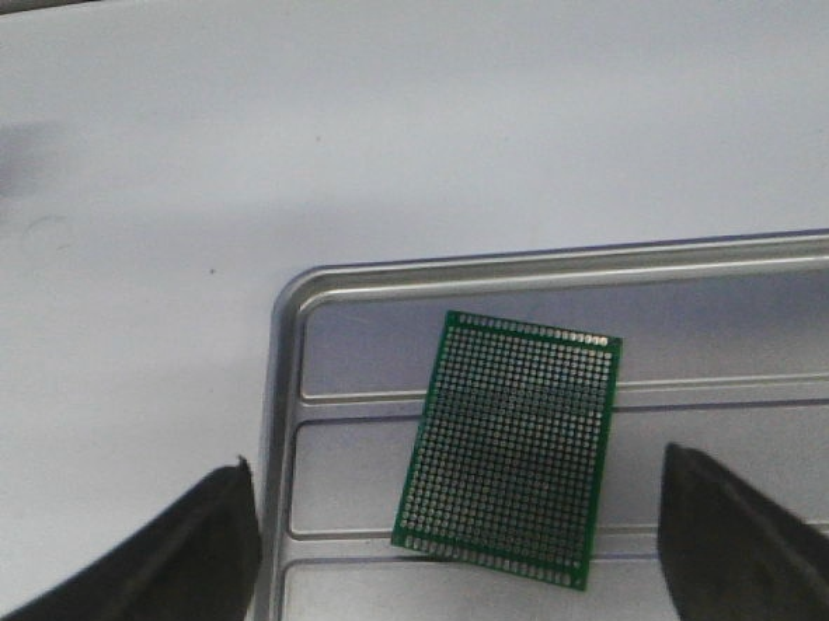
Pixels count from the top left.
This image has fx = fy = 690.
How far the fingers are from the grey metal tray near column 762, row 339?
[A] 127.4 centimetres
[B] 62.5 centimetres
[C] 30.7 centimetres
[D] 15.0 centimetres
Answer: D
